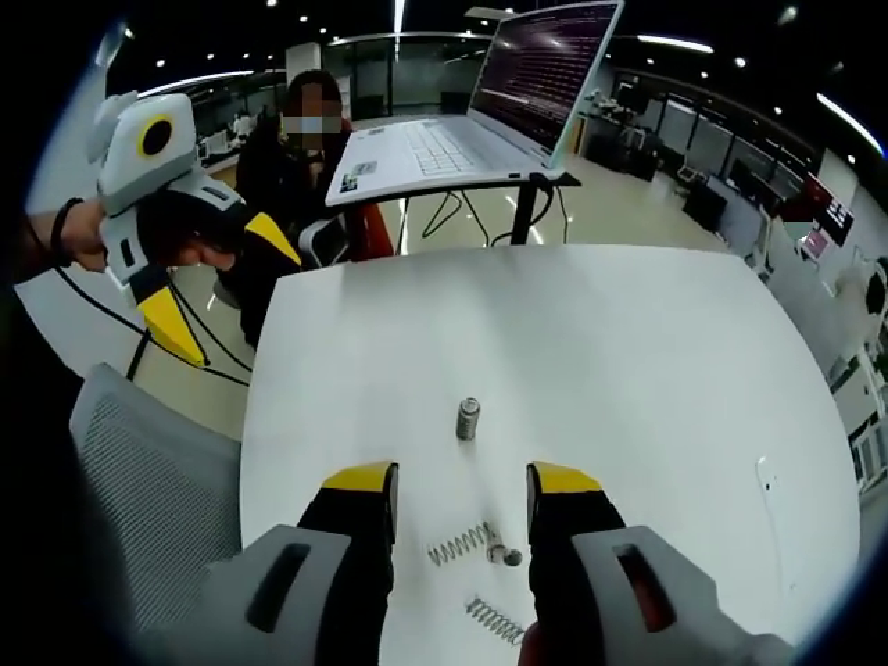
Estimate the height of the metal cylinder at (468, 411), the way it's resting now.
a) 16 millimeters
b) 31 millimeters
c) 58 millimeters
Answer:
c
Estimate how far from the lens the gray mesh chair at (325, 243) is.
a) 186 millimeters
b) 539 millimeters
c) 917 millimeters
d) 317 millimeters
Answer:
c
